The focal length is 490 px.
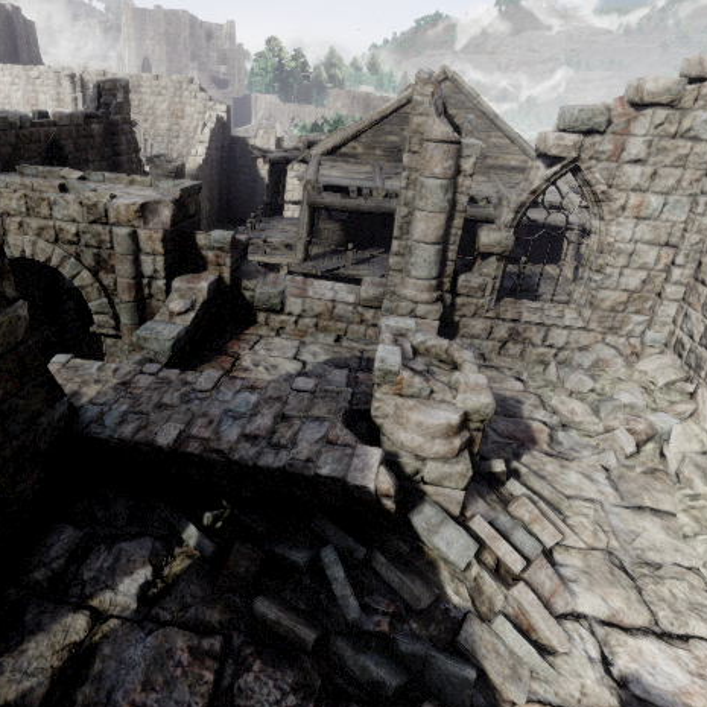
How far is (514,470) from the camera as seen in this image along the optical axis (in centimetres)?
745

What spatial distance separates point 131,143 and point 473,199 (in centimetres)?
1335

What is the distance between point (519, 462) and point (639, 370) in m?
3.85

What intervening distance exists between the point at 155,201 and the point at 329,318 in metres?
4.41

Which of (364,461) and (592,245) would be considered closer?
(364,461)

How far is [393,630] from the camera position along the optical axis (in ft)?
15.4

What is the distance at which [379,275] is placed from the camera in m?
15.6

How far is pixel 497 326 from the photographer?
10748 mm

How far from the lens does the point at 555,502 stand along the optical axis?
6.93m

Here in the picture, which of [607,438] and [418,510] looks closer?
[418,510]

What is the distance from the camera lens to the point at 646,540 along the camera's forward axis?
260 inches

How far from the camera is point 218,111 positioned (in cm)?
3020

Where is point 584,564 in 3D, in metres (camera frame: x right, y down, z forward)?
(2.67, 2.45, 6.10)

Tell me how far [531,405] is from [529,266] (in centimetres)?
1033

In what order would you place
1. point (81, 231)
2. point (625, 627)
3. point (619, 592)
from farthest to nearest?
point (81, 231) → point (619, 592) → point (625, 627)

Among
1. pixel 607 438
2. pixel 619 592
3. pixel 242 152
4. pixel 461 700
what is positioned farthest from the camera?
pixel 242 152

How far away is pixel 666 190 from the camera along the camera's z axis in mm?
9364

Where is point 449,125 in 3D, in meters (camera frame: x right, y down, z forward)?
(1.73, -4.18, 8.86)

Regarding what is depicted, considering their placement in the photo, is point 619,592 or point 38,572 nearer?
point 38,572

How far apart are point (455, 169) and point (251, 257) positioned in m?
8.57

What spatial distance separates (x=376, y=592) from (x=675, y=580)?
12.0 feet

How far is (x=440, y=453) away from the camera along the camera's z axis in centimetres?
543

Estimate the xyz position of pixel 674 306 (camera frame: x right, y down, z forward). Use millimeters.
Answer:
(6239, -959, 10092)
